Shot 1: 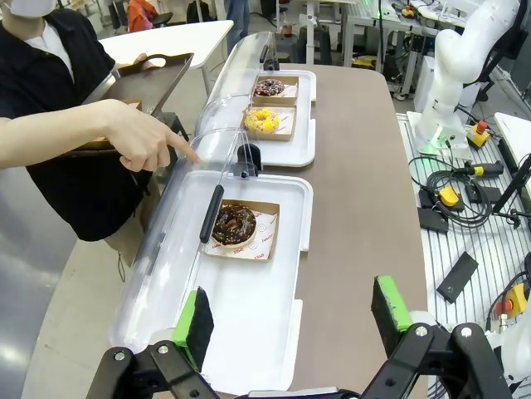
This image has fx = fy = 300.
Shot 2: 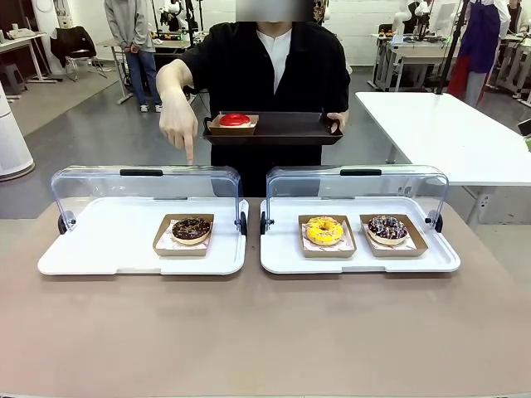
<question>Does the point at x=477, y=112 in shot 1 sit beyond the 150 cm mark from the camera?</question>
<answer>yes</answer>
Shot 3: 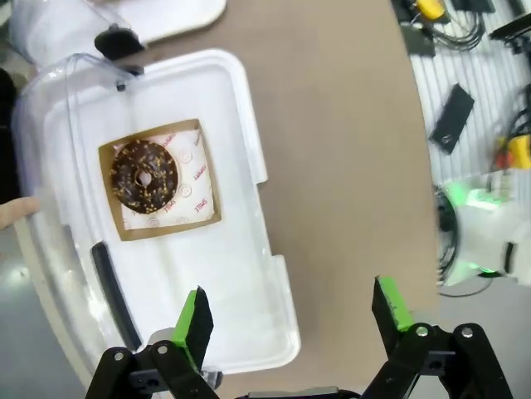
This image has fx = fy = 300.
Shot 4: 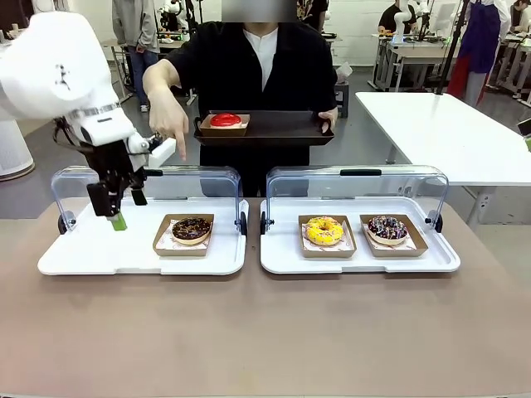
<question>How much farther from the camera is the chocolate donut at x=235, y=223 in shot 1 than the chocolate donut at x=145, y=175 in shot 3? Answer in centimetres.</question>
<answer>24.2 cm</answer>
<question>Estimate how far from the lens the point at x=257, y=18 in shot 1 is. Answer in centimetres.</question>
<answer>348.6 cm</answer>
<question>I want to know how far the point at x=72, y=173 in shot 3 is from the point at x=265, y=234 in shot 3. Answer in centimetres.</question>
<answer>29.6 cm</answer>
